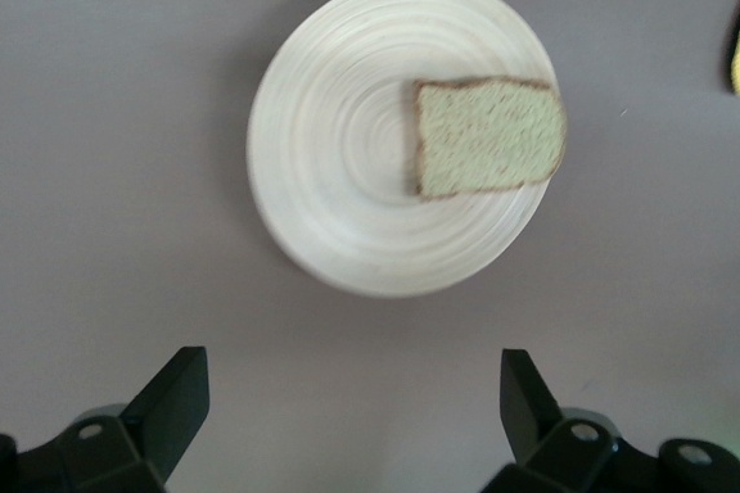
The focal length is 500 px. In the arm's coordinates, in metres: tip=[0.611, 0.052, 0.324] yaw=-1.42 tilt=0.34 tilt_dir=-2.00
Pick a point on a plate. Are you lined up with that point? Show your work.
Plate: at (332, 130)
Spot straight below the gripper: (276, 173)
Error right in the image: about 0.055 m
Error up in the image: about 0.034 m
Image right, in the arm's axes = (cos(yaw), sin(yaw)) = (cos(-1.42), sin(-1.42)) = (0.150, -0.989)
Image up, in the arm's axes = (-sin(yaw), cos(yaw)) = (0.989, 0.150)
Move = error right * image right + error up * image up = 0.055 * (0.150, -0.989) + 0.034 * (0.989, 0.150) = (0.042, -0.049) m
New position = tip + move = (0.611, 0.052) + (0.042, -0.049) = (0.653, 0.003) m
Length of the move = sqrt(0.042^2 + (-0.049)^2) = 0.065 m
Lined up (within 0.02 m)? 0.065 >= 0.02, so no
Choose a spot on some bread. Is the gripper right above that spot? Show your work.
Bread: at (491, 132)
Spot straight below the gripper: (276, 173)
Error right in the image: about 0.204 m
Error up in the image: about 0.027 m
Image right, in the arm's axes = (cos(yaw), sin(yaw)) = (cos(-1.42), sin(-1.42)) = (0.150, -0.989)
Image up, in the arm's axes = (-sin(yaw), cos(yaw)) = (0.989, 0.150)
Move = error right * image right + error up * image up = 0.204 * (0.150, -0.989) + 0.027 * (0.989, 0.150) = (0.057, -0.198) m
New position = tip + move = (0.611, 0.052) + (0.057, -0.198) = (0.668, -0.146) m
Length of the move = sqrt(0.057^2 + (-0.198)^2) = 0.206 m
Lined up (within 0.02 m)? 0.206 >= 0.02, so no
